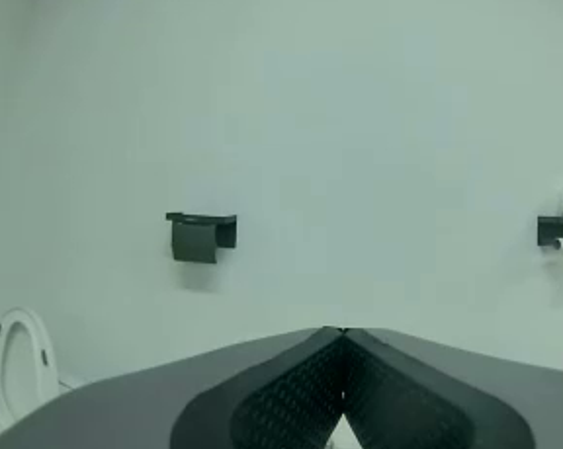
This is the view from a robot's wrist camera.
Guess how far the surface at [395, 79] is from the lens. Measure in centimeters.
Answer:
The surface at [395, 79] sits about 85 centimeters away.
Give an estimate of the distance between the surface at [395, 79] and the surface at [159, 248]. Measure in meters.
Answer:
~0.99 meters
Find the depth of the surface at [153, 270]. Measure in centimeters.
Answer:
It's roughly 102 centimeters from the lens.
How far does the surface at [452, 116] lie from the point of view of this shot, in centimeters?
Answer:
Roughly 82 centimeters from the viewpoint.
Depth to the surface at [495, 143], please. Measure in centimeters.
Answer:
The camera is 80 centimeters from the surface at [495, 143].
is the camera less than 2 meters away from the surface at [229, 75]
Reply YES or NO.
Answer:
YES
